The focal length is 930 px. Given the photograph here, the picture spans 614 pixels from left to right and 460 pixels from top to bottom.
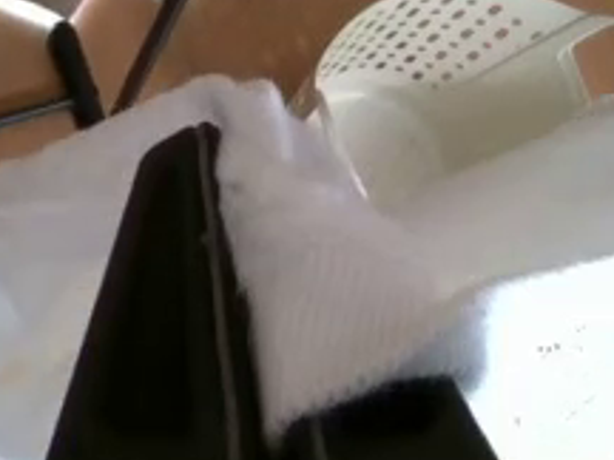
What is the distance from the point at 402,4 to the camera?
4.058 feet

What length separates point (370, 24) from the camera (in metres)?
1.242

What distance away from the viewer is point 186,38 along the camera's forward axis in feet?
4.775

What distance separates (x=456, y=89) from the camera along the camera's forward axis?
4.807 ft

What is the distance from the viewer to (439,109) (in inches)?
59.13

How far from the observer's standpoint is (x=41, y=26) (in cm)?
137.3

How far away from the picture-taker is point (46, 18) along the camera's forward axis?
1.375 metres

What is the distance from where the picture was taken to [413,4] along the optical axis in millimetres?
1252
